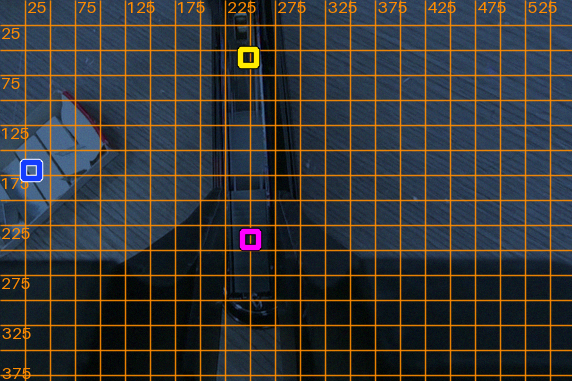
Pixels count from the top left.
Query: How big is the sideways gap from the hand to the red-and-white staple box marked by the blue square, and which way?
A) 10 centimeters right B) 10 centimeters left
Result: B) 10 centimeters left
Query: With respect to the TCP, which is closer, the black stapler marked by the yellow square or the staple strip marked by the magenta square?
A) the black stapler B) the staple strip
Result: B) the staple strip
